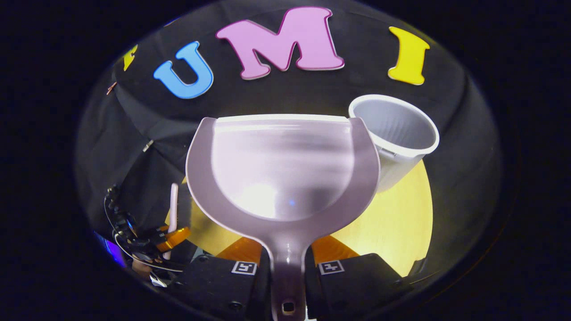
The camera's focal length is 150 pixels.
Question: Checking: how far is the lilac dustpan at [280, 169] from my camera right now?
Answer: Roughly 15.8 centimetres

Question: Where along the depth axis is the spot at pixel [179, 153], counting from the camera?
Answer: Roughly 69.9 centimetres

Question: From the camera's point of view, is the spot at pixel [308, 180] more than 10 centimetres away? True or false?
Answer: True

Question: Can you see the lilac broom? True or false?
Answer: False

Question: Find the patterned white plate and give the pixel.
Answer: No patterned white plate in this image

